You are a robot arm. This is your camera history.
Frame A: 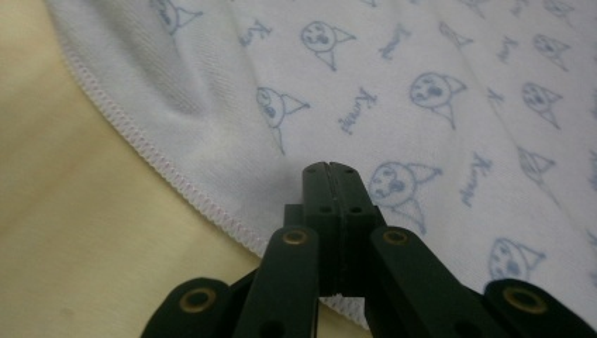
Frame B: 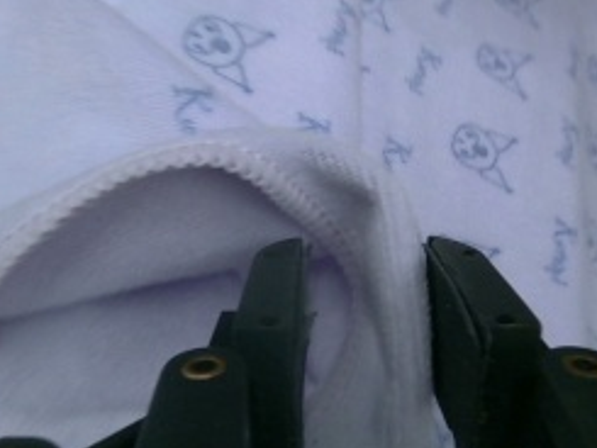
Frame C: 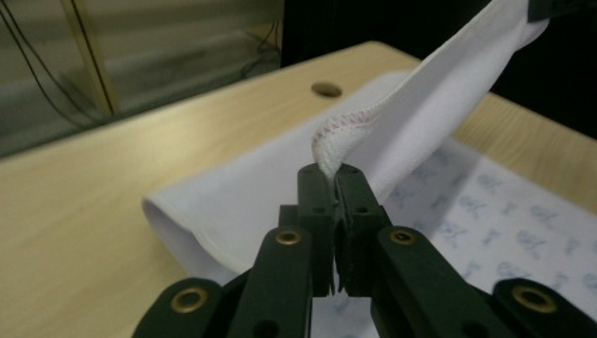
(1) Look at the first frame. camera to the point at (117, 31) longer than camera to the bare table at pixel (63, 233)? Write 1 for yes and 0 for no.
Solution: 1
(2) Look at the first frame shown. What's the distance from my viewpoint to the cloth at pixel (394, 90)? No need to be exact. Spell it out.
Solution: one hundred sixty-five millimetres
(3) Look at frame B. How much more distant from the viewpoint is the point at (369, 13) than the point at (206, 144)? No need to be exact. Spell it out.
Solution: eighty-eight millimetres
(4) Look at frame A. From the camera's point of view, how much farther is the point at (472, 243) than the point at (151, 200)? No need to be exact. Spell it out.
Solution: thirty-six millimetres
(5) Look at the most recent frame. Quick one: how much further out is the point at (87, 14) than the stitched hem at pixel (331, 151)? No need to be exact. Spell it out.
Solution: one thousand ten millimetres
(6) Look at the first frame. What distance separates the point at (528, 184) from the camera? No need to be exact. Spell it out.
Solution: one hundred sixty millimetres
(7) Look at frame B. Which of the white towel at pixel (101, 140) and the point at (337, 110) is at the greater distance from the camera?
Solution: the point at (337, 110)
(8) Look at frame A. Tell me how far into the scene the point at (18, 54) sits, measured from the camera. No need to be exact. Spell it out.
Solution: one hundred fifteen millimetres
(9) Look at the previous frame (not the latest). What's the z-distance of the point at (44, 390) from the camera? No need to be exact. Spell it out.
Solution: ninety-six millimetres
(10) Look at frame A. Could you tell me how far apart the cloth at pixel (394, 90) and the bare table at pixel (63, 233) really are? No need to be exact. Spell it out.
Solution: one hundred fifty-seven millimetres
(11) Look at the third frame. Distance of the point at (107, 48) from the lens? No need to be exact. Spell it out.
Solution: one thousand two hundred forty-three millimetres
